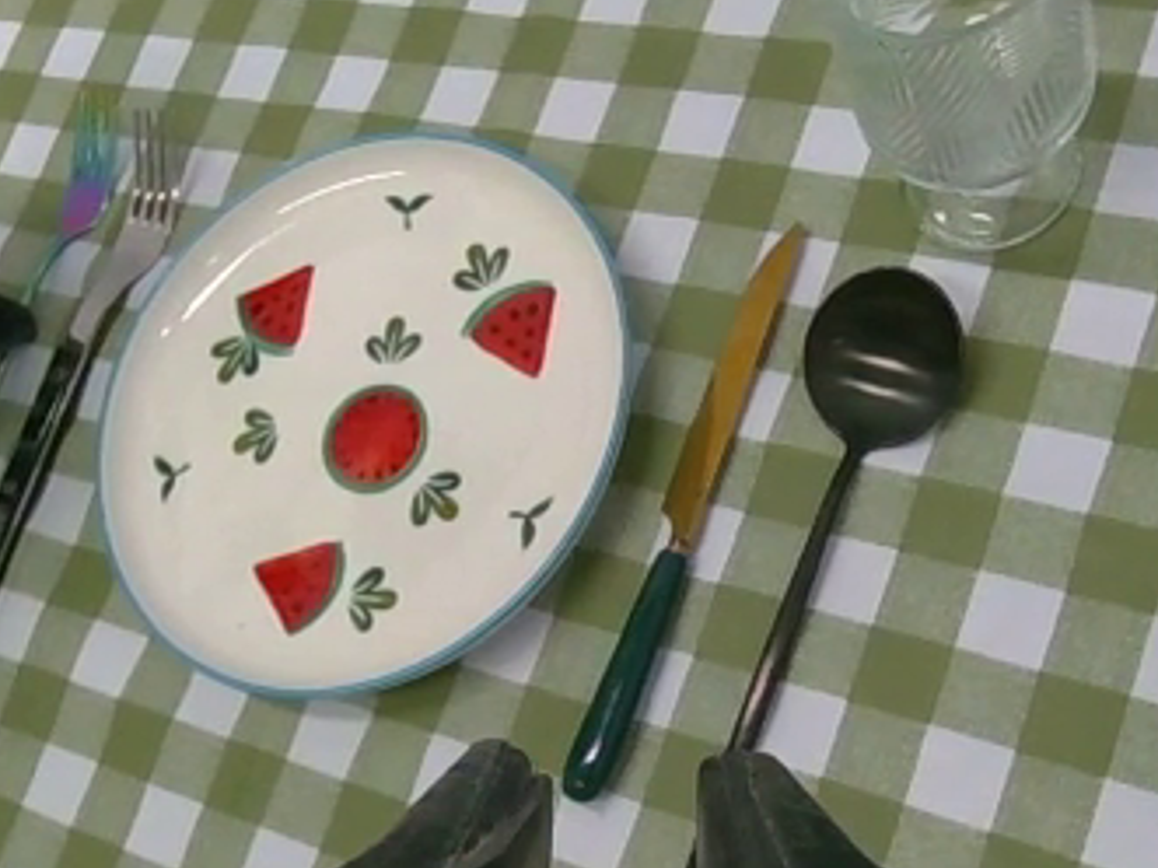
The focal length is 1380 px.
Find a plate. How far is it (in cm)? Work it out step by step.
Position in the image: (365, 400)
Edges: (154, 627), (575, 206)
Apparent size = √((575 - 154)² + (627 - 206)²) = 595 px
Real size ≈ 20.4 cm
Depth = focal length · real size / apparent size = 1380 · 20.4 / 595 = 47.3 cm
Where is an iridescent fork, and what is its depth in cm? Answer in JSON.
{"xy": [96, 162], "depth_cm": 56.6}
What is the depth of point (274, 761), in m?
0.462
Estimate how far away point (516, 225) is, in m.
0.475
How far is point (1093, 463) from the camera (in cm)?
39.8
